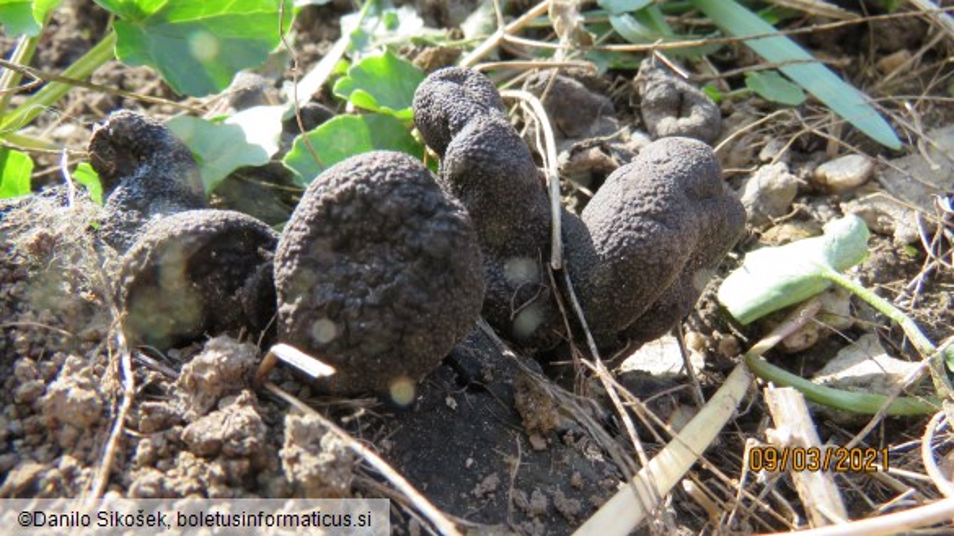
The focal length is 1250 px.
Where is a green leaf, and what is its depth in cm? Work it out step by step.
Position in the image: (793, 271)
Endpoints: (724, 305), (866, 232)
Size in pixels = sqrt((866 - 724)^2 + (305 - 232)^2) = 160 px
Physical size ≈ 2.4 cm
Depth = focal length * physical size / size in pixels = 1250 * 2.4 / 160 = 18.8 cm
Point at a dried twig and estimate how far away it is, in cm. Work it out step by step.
Position in the image: (550, 171)
Endpoints: (530, 93), (561, 268)
Size in pixels = sqrt((561 - 530)^2 + (268 - 93)^2) = 178 px
Physical size ≈ 2.7 cm
Depth = focal length * physical size / size in pixels = 1250 * 2.7 / 178 = 19.0 cm
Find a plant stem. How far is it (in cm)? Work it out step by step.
Position in the image: (824, 391)
Endpoints: (757, 342), (931, 412)
Size in pixels = sqrt((931 - 757)^2 + (412 - 342)^2) = 188 px
Physical size ≈ 2.7 cm
Depth = focal length * physical size / size in pixels = 1250 * 2.7 / 188 = 18.0 cm
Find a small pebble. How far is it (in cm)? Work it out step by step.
Position in the image: (768, 193)
Endpoints: (749, 222), (786, 165)
Size in pixels = sqrt((786 - 749)^2 + (222 - 165)^2) = 68 px
Physical size ≈ 1.2 cm
Depth = focal length * physical size / size in pixels = 1250 * 1.2 / 68 = 22.1 cm
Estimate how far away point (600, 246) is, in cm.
17.4
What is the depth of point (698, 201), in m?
0.177
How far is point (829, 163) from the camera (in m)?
0.217
